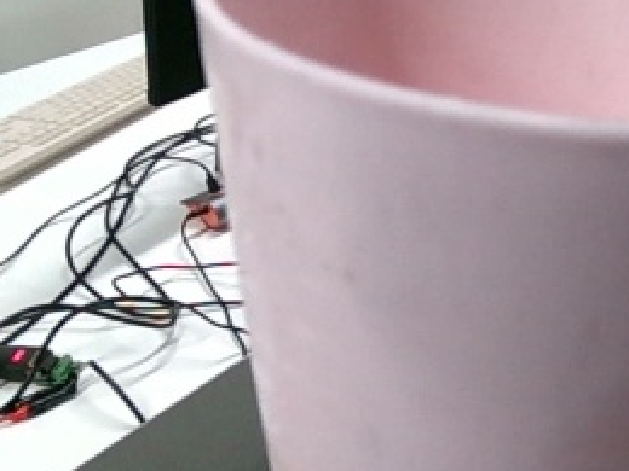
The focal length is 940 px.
Q: From where this photo was taken, how far away is the point at [170, 320]?
A: 88.0 centimetres
Q: Of the point at [395, 344] and the point at [160, 221], which sits deeper in the scene?
A: The point at [160, 221]
Q: Check the photo: how much farther is the point at [95, 262] than the point at [289, 334]?
A: 82.5 centimetres
Q: Hey, which is nearer the camera, the point at [141, 192] or the point at [114, 97]?
A: The point at [141, 192]
Q: Not the pixel distance, the real one: how far is the point at [395, 344] from the point at [170, 320]?
A: 77.0 centimetres
